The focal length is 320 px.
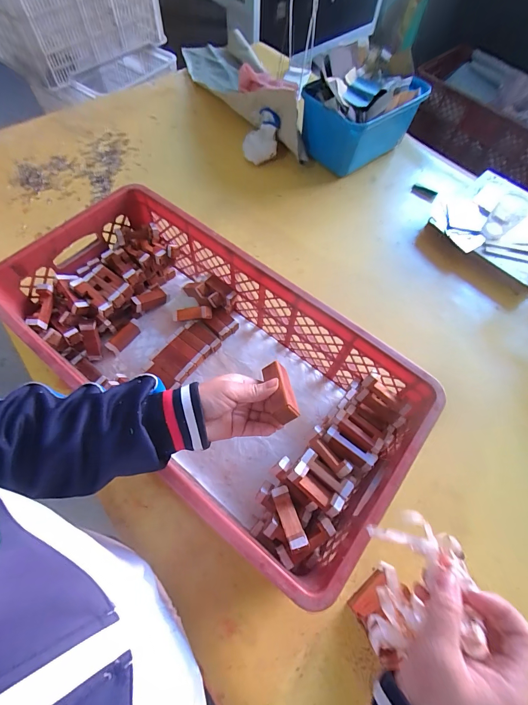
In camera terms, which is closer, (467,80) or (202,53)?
(202,53)

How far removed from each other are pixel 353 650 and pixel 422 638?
33.0 centimetres

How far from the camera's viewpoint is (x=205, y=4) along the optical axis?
1.99m

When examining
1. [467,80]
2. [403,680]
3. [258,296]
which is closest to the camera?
[403,680]

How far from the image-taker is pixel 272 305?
0.56 m

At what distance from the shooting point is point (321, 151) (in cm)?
86.1

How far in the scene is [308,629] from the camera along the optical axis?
17.84 inches

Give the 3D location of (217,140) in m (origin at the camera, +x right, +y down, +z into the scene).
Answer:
(-0.137, -0.627, 0.935)

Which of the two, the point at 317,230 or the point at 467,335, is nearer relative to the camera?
the point at 467,335

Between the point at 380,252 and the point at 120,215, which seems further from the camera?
the point at 380,252

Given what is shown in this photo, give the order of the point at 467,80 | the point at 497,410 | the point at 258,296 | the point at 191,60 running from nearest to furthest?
the point at 258,296, the point at 497,410, the point at 191,60, the point at 467,80

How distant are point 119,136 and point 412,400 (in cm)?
101.1

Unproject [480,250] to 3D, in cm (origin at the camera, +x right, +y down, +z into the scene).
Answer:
(50.9, -24.1, 74.6)

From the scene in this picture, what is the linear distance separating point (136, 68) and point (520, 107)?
1.49 metres

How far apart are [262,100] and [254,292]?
0.63 m

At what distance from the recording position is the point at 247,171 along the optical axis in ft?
2.91

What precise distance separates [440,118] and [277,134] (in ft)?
2.49

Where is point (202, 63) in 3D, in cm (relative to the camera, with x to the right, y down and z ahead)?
(-21.1, -98.6, 108.2)

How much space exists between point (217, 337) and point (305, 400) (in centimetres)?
20.8

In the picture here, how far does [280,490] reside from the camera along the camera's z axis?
1.430 ft

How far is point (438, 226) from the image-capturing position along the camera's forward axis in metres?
0.78

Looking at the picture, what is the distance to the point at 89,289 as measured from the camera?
55.6 cm

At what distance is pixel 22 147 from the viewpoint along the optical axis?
0.86 metres
